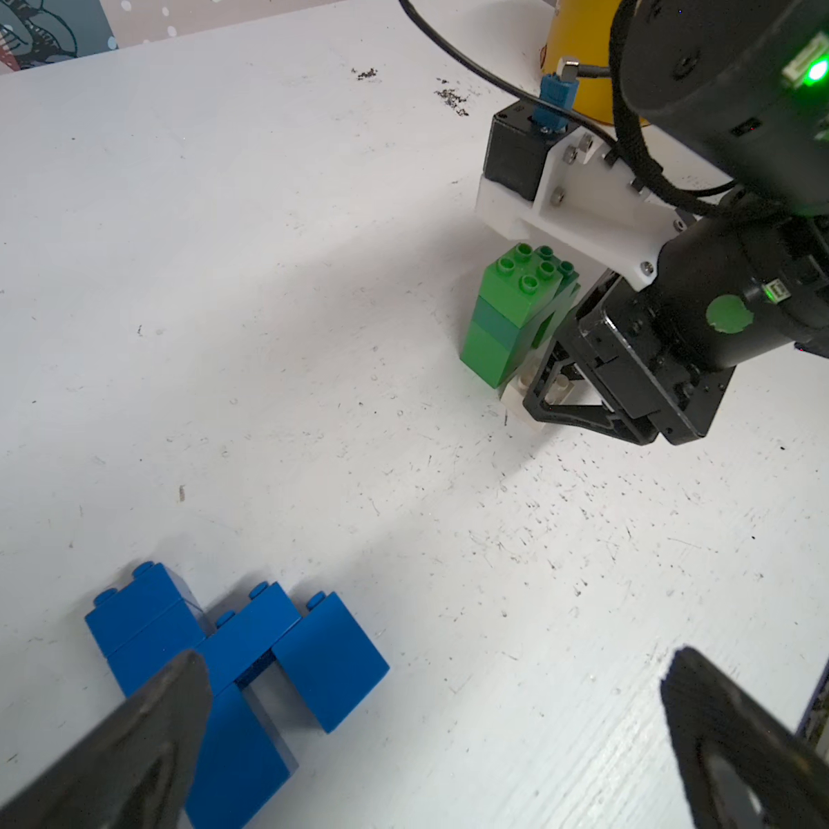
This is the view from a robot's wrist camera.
Q1. left/right distance from the fingertips to the white brick at (517, 396)
Use mm.
A1. right: 51 mm

Q2. How far does the arm still need to advance before the fingertips are even with the white brick at (517, 396), in mm?
A2. 196 mm

